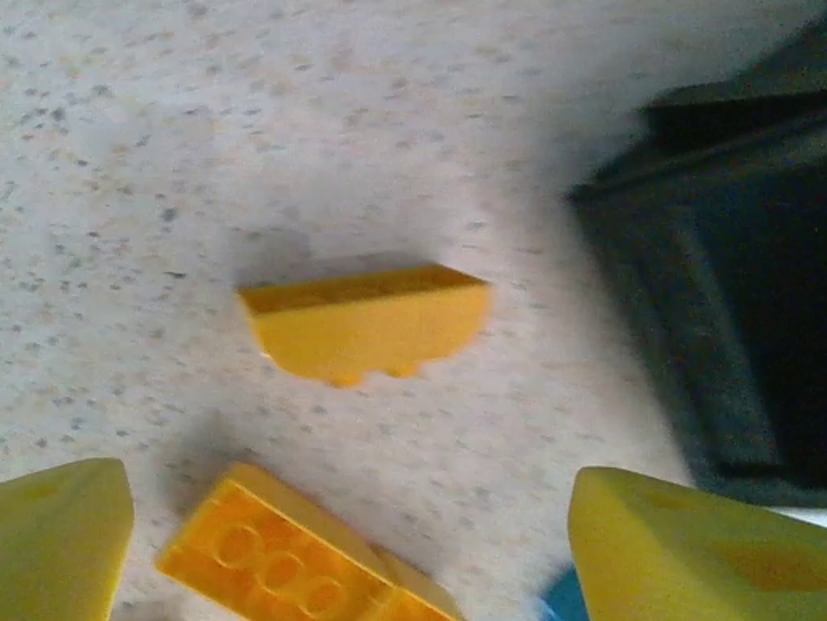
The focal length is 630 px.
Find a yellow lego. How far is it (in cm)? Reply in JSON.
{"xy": [331, 332], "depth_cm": 15.5}
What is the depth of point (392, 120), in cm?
18.1
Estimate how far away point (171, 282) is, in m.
0.172
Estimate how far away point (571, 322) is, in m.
0.210
